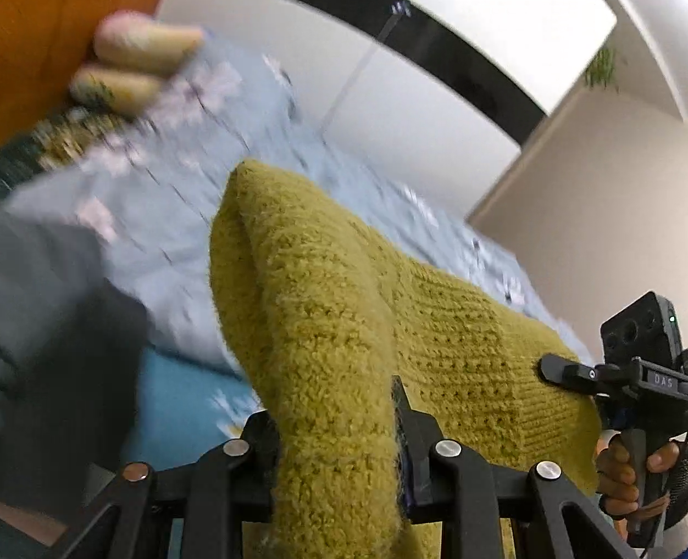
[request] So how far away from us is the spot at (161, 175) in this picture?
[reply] 21.5 inches.
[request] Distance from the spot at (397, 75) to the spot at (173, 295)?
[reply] 59.3 inches.
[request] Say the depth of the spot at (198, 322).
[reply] 16.8 inches.
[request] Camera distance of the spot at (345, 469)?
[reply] 2.5 inches.
